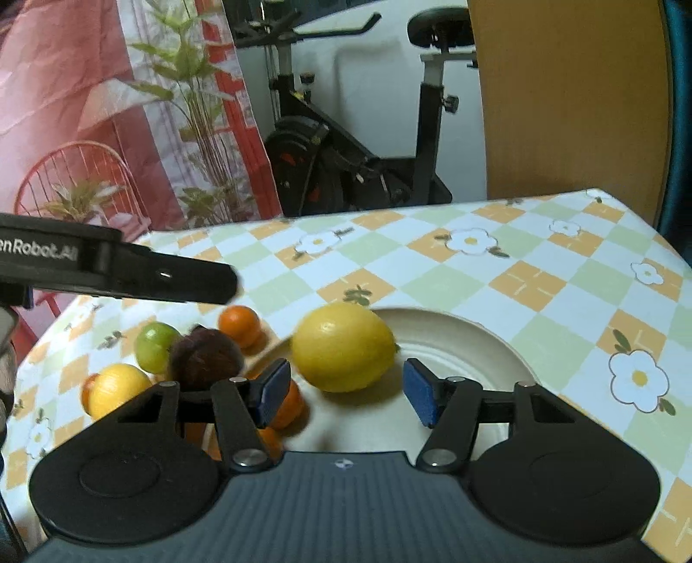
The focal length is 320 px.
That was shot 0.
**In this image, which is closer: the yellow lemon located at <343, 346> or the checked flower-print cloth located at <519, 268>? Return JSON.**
{"estimate": "yellow lemon"}

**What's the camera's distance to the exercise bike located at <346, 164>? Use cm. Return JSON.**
{"estimate_cm": 84.0}

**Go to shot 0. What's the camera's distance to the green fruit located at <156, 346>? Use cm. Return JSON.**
{"estimate_cm": 23.7}

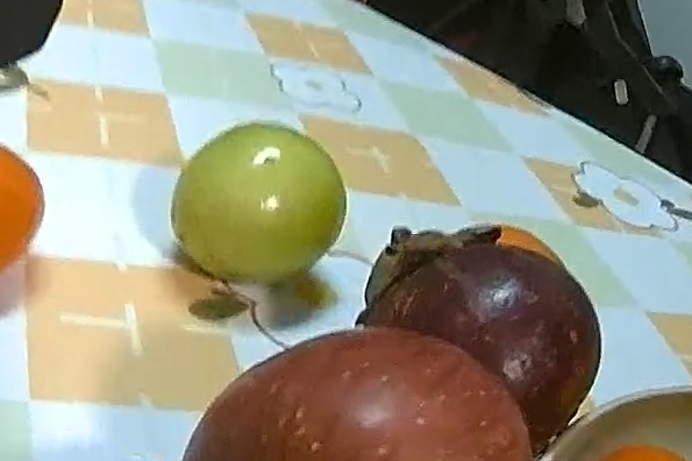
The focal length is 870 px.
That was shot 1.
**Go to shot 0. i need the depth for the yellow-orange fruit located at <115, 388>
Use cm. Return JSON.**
{"estimate_cm": 18.4}

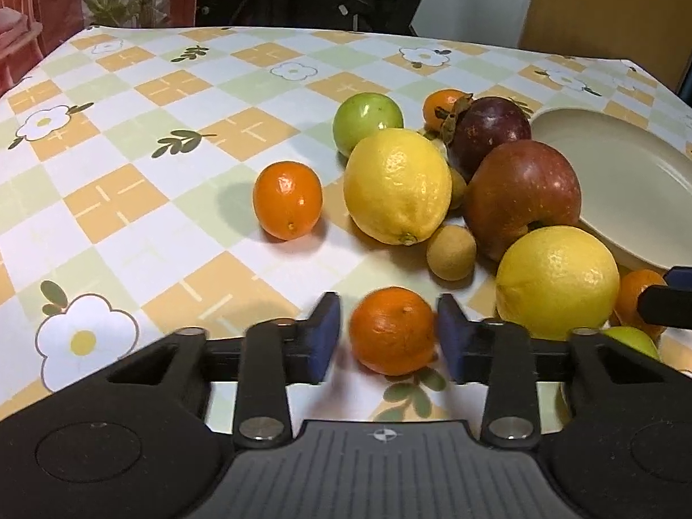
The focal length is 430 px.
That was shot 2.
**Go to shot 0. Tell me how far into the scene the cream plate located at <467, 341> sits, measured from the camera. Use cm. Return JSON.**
{"estimate_cm": 19.6}

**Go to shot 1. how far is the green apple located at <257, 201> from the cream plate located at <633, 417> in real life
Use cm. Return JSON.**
{"estimate_cm": 11.5}

